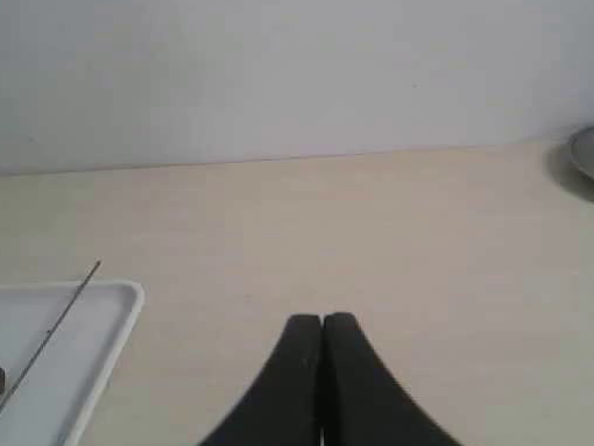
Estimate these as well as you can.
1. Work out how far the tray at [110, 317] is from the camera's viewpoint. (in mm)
That's 445 mm.
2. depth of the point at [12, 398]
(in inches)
15.1 in or so.
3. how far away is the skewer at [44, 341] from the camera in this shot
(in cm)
Estimated at 42.7 cm.
